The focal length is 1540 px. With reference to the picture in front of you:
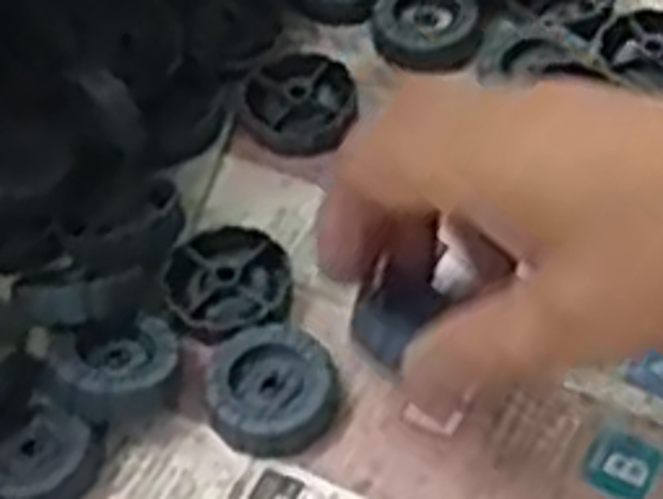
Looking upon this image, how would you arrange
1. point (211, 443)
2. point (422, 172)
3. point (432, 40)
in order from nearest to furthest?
1. point (422, 172)
2. point (211, 443)
3. point (432, 40)

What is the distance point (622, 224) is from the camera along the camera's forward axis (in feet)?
1.20

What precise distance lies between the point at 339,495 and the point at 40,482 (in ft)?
0.28

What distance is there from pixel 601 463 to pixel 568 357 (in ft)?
0.23

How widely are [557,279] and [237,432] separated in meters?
0.12

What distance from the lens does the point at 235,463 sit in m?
0.45

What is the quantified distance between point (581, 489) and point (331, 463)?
0.234 feet

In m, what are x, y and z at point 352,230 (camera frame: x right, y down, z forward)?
(0.006, -0.005, 0.429)

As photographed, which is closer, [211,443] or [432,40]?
[211,443]

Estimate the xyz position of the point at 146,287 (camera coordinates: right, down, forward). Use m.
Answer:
(-0.057, 0.011, 0.476)

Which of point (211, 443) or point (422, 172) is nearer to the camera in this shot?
point (422, 172)

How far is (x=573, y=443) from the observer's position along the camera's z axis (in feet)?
1.46

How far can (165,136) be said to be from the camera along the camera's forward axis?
1.710 feet

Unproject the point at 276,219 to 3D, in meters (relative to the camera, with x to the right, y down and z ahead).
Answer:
(-0.018, -0.010, 0.507)

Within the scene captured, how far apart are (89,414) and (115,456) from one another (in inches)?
0.65

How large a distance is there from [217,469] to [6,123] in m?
0.14

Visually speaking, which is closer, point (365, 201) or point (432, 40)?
point (365, 201)

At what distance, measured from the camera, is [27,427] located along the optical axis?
455mm

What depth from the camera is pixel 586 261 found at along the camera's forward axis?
0.37m

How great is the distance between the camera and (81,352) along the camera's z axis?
0.45m

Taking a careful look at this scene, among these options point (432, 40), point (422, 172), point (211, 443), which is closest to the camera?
point (422, 172)

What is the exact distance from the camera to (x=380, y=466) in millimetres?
448

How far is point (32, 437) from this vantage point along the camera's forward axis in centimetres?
45.4
